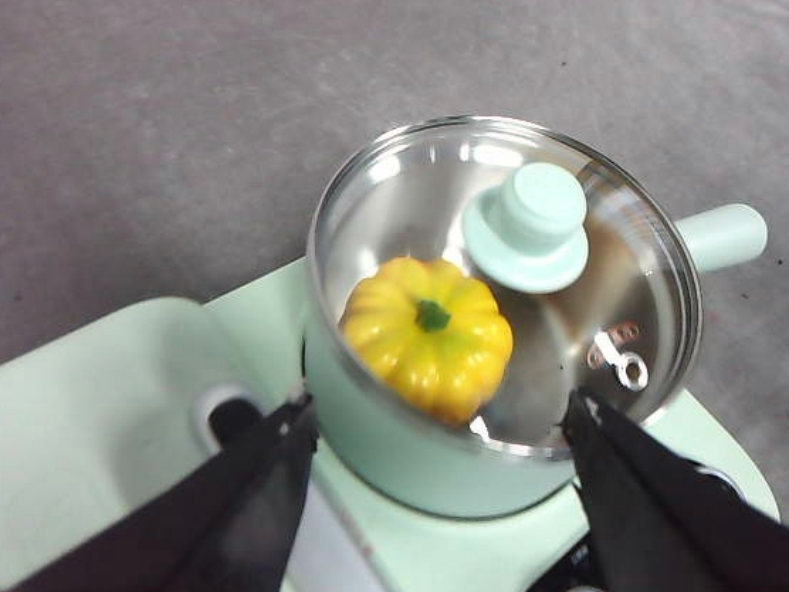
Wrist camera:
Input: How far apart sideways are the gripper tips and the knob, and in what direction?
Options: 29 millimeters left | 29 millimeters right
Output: 29 millimeters right
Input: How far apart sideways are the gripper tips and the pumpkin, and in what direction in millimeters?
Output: 7 millimeters left
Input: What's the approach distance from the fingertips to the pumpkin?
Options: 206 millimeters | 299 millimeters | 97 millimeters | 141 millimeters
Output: 141 millimeters
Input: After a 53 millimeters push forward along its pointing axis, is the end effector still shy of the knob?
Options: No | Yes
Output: Yes
